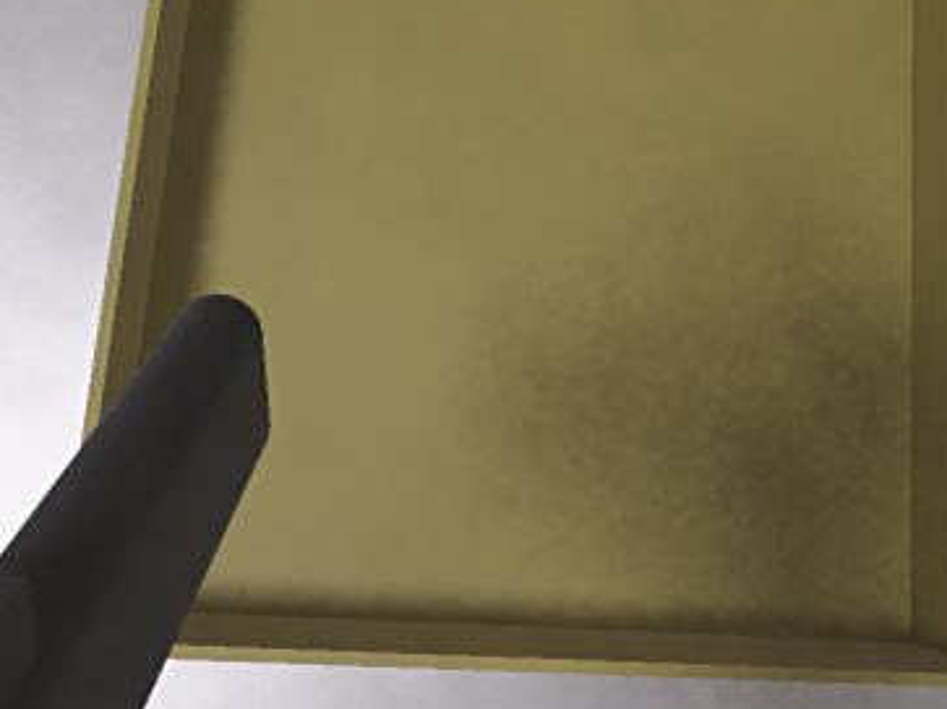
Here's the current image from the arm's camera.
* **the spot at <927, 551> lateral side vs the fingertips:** right
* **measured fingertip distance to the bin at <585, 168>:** 30 centimeters
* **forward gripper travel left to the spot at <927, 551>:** 24 centimeters
